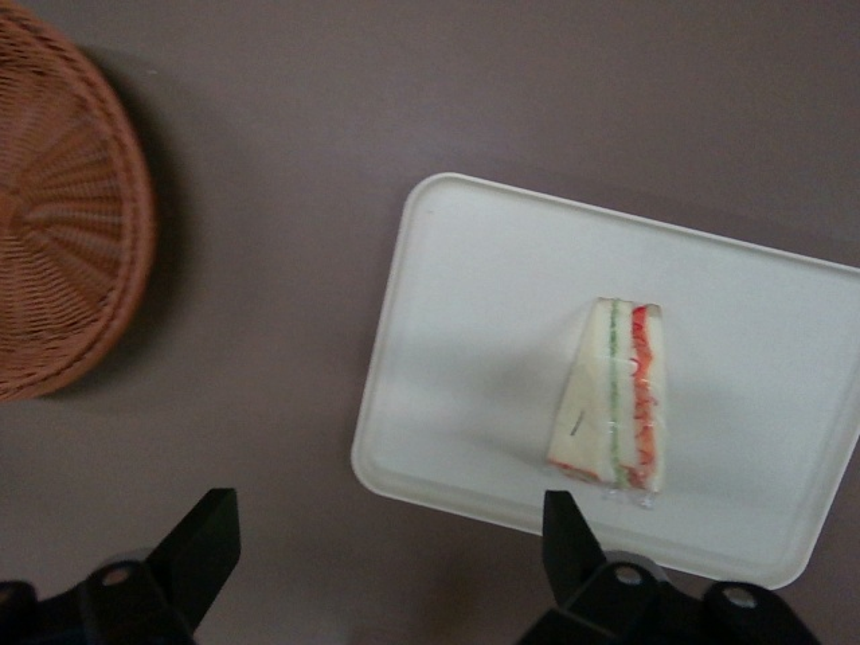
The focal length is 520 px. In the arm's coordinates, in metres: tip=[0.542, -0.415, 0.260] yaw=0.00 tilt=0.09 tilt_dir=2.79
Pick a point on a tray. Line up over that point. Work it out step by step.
Tray: at (470, 350)
Going straight down, the gripper lands at: (443, 351)
Gap right in the picture ~ 0.022 m
Gap up in the picture ~ 0.001 m
Picture right, in the arm's axes = (cos(yaw), sin(yaw)) = (cos(0.00), sin(0.00)) = (1.000, 0.000)
Picture up, in the arm's axes = (-sin(yaw), cos(yaw)) = (0.000, 1.000)
Move = gap right * picture right + gap up * picture up = 0.022 * (1.000, 0.000) + 0.001 * (0.000, 1.000) = (0.022, 0.001) m
Target = tip + move = (0.542, -0.415) + (0.022, 0.001) = (0.564, -0.414) m
Distance to move = sqrt(0.022**2 + 0.001**2) = 0.022 m
Lined up before the move (within 0.02 m)? 0.022 >= 0.02, so no
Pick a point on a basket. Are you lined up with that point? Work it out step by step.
Basket: at (61, 217)
Going straight down, the gripper lands at: (443, 351)
Gap right in the picture ~ -0.302 m
Gap up in the picture ~ 0.111 m
Picture right, in the arm's axes = (cos(yaw), sin(yaw)) = (cos(0.00), sin(0.00)) = (1.000, 0.000)
Picture up, in the arm's axes = (-sin(yaw), cos(yaw)) = (0.000, 1.000)
Move = gap right * picture right + gap up * picture up = -0.302 * (1.000, 0.000) + 0.111 * (0.000, 1.000) = (-0.302, 0.111) m
Target = tip + move = (0.542, -0.415) + (-0.302, 0.111) = (0.240, -0.304) m
Distance to move = sqrt((-0.302)**2 + 0.111**2) = 0.322 m
Lined up (within 0.02 m)? 0.322 >= 0.02, so no
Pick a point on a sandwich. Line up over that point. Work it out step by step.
Sandwich: at (612, 398)
Going straight down, the gripper lands at: (443, 351)
Gap right in the picture ~ 0.121 m
Gap up in the picture ~ -0.025 m
Picture right, in the arm's axes = (cos(yaw), sin(yaw)) = (cos(0.00), sin(0.00)) = (1.000, 0.000)
Picture up, in the arm's axes = (-sin(yaw), cos(yaw)) = (0.000, 1.000)
Move = gap right * picture right + gap up * picture up = 0.121 * (1.000, 0.000) + (-0.025) * (0.000, 1.000) = (0.121, -0.025) m
Target = tip + move = (0.542, -0.415) + (0.121, -0.025) = (0.663, -0.440) m
Distance to move = sqrt(0.121**2 + (-0.025)**2) = 0.124 m
Lined up before the move (within 0.02 m)? 0.124 >= 0.02, so no
